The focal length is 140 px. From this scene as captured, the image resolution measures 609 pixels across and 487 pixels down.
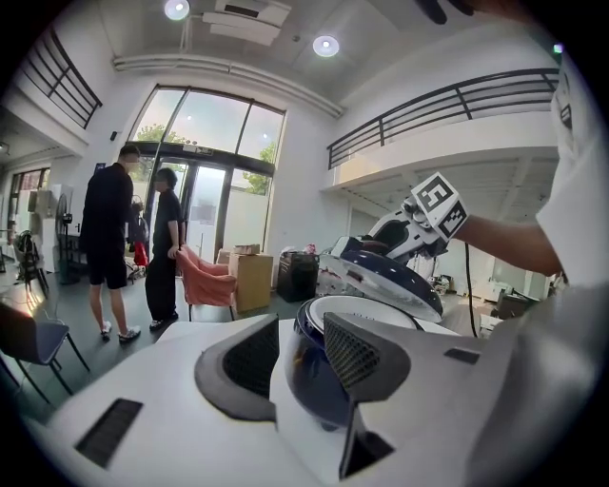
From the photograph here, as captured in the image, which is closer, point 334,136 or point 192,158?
point 192,158

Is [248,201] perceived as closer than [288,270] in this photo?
No

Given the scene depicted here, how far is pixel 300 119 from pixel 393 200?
3452 mm

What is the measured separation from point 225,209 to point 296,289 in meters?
2.132

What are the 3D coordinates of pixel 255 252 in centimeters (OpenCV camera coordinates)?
(-61.7, 11.5, 188.6)

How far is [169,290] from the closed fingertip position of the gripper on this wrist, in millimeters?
1833

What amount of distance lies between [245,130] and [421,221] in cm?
390.4

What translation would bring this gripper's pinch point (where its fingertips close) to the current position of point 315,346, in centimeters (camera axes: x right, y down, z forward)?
(1.3, 10.1, 7.9)

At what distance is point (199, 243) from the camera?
2.568 meters

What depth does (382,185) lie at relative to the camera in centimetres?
308.0

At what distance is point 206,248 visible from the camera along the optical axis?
2.647 meters

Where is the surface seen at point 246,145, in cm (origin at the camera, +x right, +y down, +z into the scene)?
(-123.2, -225.2, 278.0)

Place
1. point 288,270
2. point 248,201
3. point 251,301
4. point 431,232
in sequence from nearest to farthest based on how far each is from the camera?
point 431,232, point 251,301, point 288,270, point 248,201

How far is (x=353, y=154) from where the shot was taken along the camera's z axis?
2.809 m

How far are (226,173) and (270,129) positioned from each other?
1609 millimetres

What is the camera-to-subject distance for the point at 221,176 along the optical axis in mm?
2635

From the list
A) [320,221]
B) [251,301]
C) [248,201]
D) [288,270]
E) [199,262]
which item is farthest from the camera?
[320,221]

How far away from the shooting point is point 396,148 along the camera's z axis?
1.767 m

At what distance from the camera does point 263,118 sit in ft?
9.373

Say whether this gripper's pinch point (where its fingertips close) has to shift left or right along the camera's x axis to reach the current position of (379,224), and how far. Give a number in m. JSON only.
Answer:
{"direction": "right", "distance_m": 0.160}

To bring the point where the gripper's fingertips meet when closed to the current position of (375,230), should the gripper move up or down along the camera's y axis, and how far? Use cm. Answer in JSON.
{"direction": "up", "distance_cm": 8.2}

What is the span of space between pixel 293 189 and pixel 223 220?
1.674 m

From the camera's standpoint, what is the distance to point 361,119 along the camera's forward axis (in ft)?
8.465

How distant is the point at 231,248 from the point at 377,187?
374.6 cm

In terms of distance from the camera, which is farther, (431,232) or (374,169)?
(374,169)

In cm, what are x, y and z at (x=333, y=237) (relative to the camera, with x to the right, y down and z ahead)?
(88.0, -18.5, 388.0)

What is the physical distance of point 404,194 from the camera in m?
3.174
